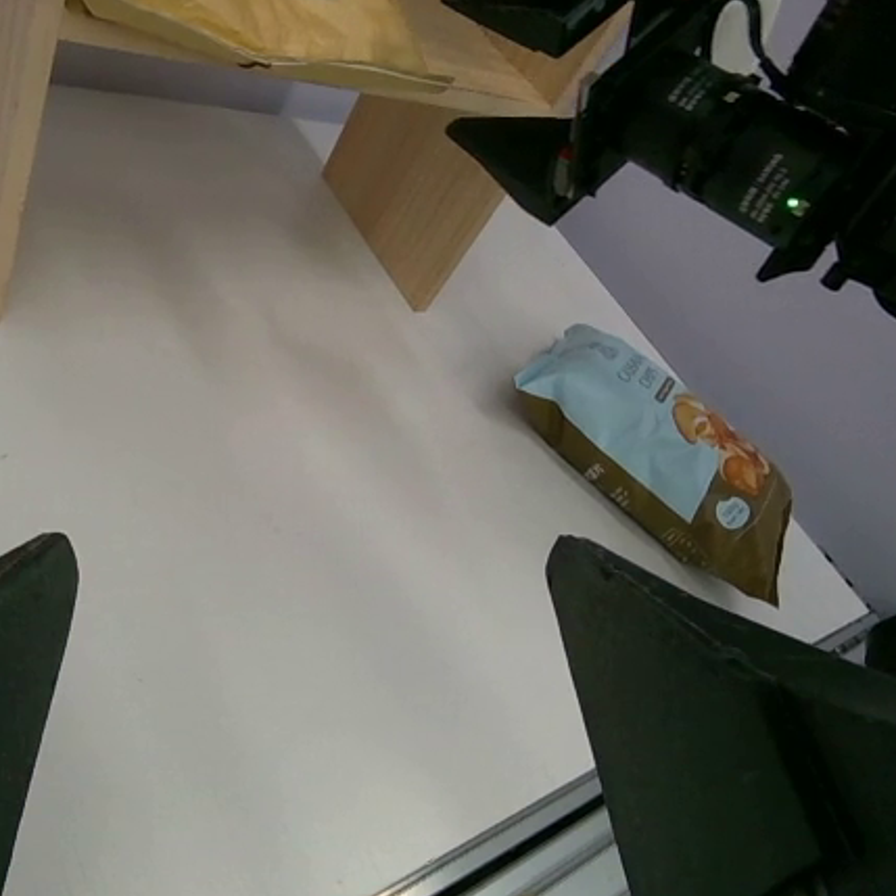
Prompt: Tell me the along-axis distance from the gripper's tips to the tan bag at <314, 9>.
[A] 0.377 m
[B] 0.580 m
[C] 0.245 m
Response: A

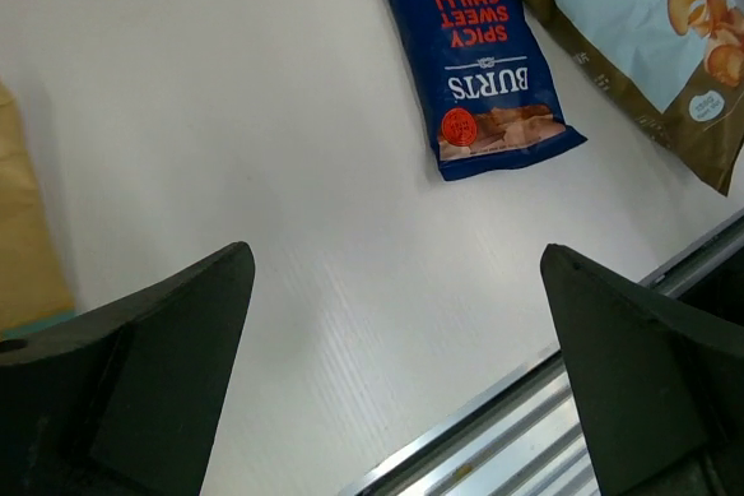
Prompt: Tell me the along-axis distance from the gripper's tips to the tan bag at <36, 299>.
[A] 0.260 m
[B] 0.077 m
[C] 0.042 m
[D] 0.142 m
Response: C

